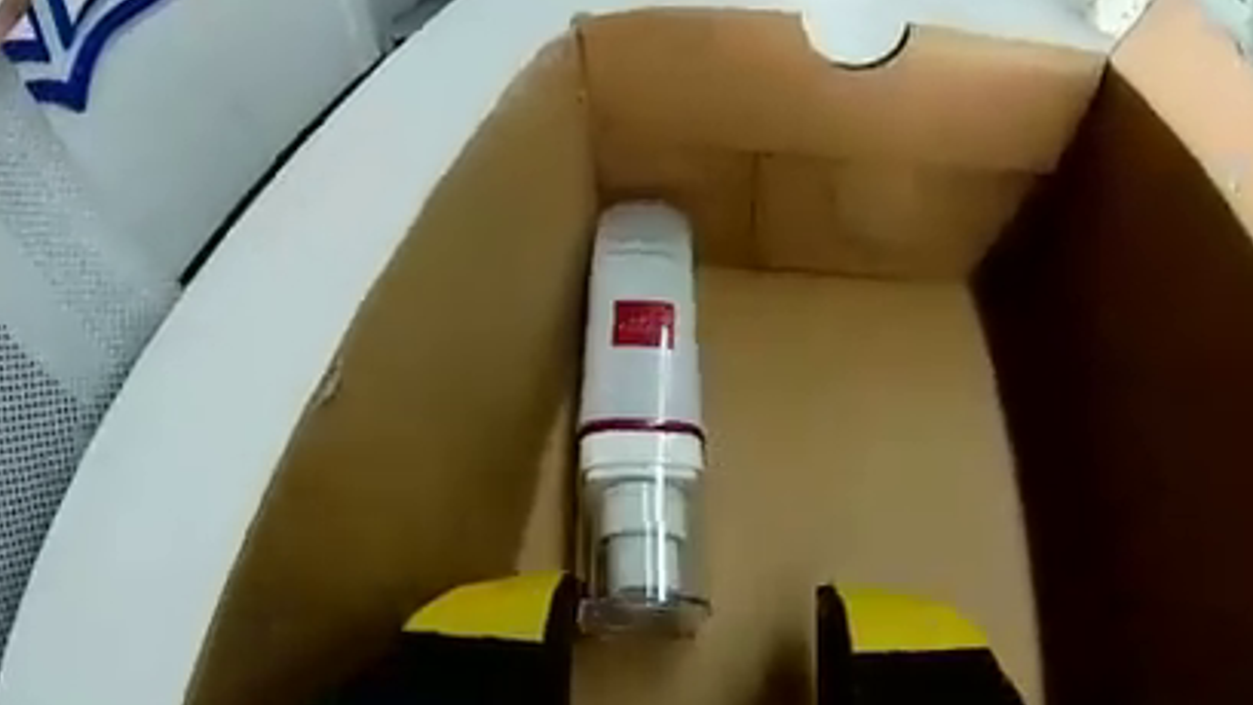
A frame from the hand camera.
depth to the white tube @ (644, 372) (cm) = 14
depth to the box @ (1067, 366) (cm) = 16
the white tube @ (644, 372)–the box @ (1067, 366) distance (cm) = 12
